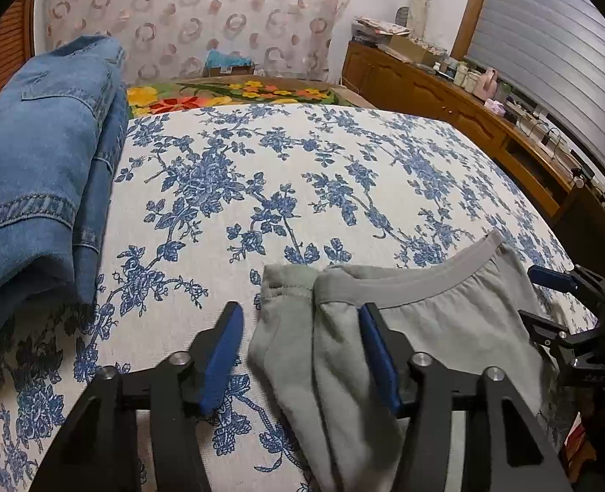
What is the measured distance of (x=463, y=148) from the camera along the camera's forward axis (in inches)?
13.58

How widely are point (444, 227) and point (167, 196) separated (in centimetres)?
22.1

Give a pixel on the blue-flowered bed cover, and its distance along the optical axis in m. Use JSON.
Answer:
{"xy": [264, 181], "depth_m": 0.191}

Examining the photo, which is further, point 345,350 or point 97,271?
point 97,271

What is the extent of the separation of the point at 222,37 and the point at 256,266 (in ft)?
6.302

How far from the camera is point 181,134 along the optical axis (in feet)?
0.707

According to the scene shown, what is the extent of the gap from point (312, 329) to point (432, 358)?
5.2 cm

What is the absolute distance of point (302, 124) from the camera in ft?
0.860

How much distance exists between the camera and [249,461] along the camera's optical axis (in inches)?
3.23

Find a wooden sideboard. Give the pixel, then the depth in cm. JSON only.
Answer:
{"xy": [455, 100], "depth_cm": 108.2}

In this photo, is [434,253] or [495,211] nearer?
[434,253]

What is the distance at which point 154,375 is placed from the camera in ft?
0.209

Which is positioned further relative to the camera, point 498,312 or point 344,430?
point 498,312

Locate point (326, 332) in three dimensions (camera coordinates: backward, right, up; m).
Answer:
(-0.104, 0.010, -0.036)

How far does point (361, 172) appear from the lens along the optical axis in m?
0.224

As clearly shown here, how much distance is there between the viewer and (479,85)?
43.00 inches

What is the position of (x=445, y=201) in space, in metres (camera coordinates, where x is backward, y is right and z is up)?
(-0.228, 0.140, 0.044)

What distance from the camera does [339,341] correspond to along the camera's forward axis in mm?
99

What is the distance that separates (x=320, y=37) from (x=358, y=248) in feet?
6.878
